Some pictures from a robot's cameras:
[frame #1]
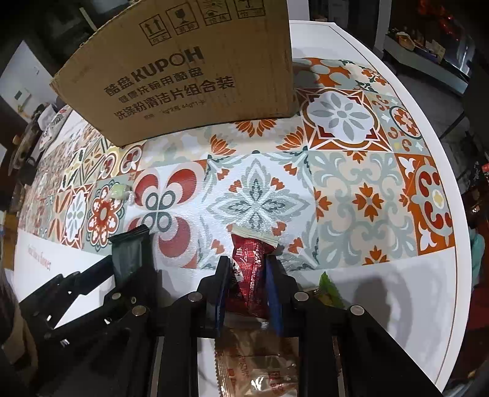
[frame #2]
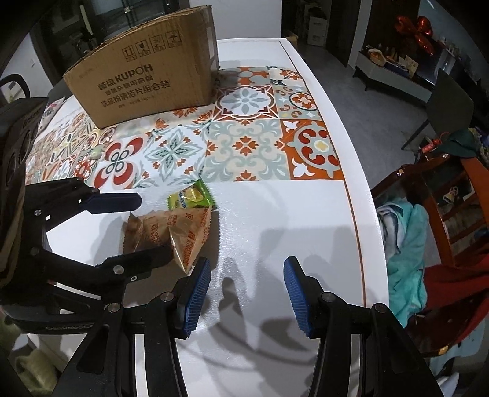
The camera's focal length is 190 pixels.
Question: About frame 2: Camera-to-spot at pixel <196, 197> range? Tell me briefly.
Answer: Depth: 6.7 inches.

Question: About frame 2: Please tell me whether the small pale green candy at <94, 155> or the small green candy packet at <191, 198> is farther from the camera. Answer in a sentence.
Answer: The small pale green candy, it's more distant.

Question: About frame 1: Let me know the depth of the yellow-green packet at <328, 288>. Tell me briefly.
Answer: 4.2 inches, roughly.

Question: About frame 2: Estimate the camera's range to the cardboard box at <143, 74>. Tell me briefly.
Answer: 6.9 inches.

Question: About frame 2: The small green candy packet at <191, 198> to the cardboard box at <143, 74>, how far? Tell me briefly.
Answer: About 7.6 inches, straight-line.

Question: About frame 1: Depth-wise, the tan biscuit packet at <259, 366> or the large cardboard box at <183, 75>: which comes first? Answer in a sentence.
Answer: The tan biscuit packet is nearer.

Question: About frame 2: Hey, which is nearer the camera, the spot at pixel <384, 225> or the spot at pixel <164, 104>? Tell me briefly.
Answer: The spot at pixel <164, 104>.

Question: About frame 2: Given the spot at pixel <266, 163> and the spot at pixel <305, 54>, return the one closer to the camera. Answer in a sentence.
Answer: It's the spot at pixel <266, 163>.

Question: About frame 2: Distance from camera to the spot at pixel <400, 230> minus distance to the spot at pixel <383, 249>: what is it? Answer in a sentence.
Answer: The spot at pixel <400, 230> sits 5.0 inches further back.

